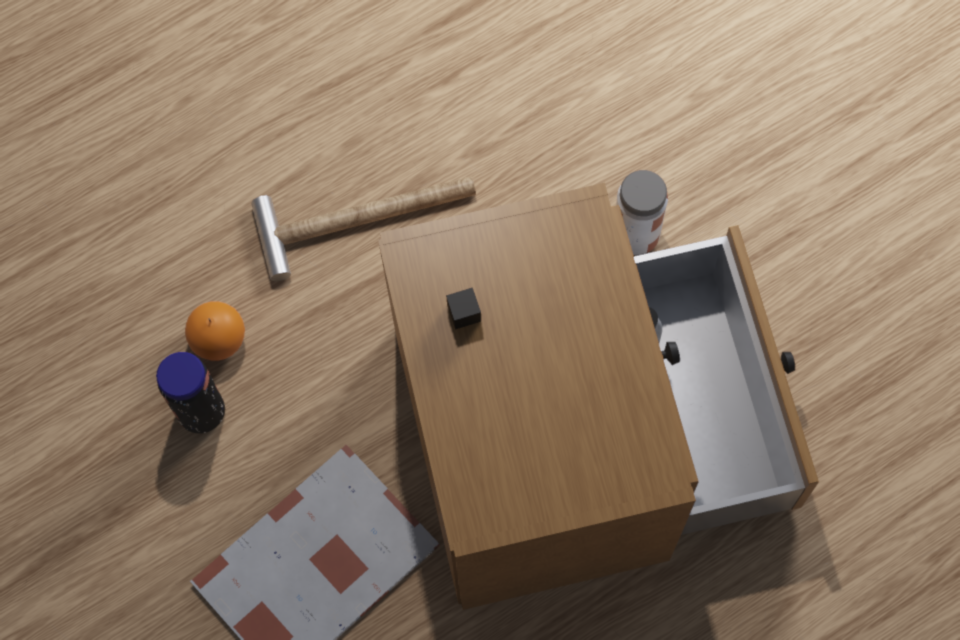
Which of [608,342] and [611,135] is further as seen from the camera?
[611,135]

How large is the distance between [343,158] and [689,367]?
531 mm

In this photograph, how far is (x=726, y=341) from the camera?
2.099 metres

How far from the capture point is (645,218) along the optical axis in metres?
2.047

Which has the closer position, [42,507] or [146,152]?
[42,507]

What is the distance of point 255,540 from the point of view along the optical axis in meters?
2.030

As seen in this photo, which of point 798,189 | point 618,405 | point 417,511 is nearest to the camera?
point 618,405

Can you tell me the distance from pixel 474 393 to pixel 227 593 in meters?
0.447

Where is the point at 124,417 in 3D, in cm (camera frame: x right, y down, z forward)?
(-44.3, 12.1, 209.5)

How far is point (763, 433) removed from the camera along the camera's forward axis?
2.047 metres

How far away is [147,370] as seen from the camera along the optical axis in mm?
2116

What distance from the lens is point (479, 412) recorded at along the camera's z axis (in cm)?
177.7

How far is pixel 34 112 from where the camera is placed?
88.28 inches

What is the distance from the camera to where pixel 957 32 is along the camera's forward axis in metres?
2.262

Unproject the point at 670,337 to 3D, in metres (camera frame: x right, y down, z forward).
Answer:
(0.238, 0.022, 2.101)

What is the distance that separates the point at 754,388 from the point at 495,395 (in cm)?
40.8

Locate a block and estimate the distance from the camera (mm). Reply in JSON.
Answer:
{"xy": [464, 308], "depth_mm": 1785}

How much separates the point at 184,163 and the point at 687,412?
73.3 cm
